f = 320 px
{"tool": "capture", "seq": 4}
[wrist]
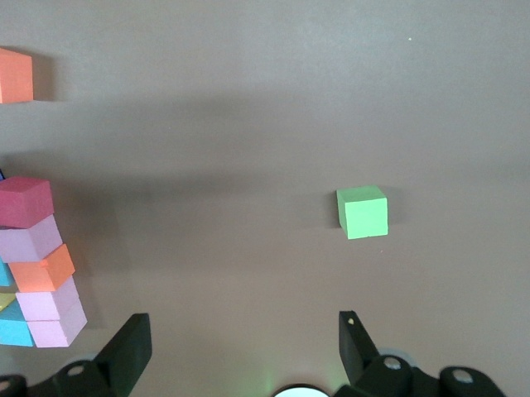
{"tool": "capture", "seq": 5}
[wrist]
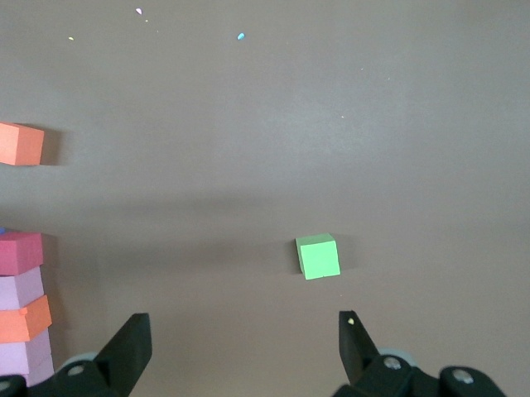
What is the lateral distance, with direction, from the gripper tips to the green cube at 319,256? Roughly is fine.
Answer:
4 inches right to line up with the green cube at 319,256.
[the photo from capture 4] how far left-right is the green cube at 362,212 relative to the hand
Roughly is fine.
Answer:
Something like 6 inches right.
